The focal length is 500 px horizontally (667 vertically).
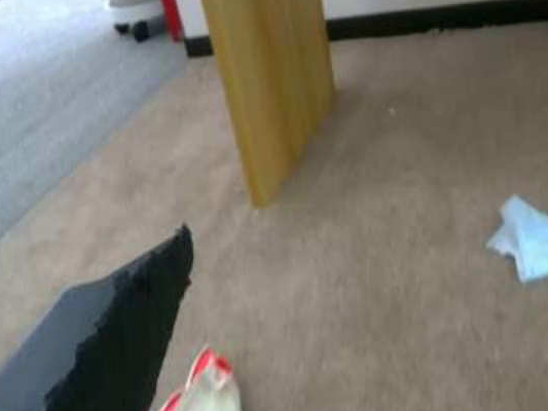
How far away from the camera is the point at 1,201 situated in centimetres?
125.1

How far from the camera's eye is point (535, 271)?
58.8 centimetres

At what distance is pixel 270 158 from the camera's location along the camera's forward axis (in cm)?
90.4

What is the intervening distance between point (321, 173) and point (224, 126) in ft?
1.131

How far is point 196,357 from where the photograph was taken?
691 millimetres

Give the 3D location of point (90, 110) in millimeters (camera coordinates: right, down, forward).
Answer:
(-510, -198, 1525)

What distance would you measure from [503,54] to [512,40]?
2.52 inches

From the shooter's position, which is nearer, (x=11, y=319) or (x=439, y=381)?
(x=439, y=381)

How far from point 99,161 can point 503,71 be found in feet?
3.039

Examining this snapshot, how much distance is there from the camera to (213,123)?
121.6 cm

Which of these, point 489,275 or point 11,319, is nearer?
point 489,275

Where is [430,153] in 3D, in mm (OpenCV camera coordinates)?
(279, -70, 864)

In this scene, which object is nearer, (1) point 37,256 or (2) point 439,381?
(2) point 439,381

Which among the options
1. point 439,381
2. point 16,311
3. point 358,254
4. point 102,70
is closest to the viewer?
point 439,381

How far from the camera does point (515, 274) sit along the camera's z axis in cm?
60.4

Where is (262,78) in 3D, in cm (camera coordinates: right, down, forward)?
(-1.7, -16.2, 88.1)

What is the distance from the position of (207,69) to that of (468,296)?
1.075m

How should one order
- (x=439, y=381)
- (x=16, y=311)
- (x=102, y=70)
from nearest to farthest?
(x=439, y=381)
(x=16, y=311)
(x=102, y=70)

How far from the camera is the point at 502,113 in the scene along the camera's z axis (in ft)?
2.905

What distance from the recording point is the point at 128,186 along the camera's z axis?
111.6 cm

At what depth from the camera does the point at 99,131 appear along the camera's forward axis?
1.400 m

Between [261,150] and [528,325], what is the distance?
494 mm

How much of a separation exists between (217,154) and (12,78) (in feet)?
4.118
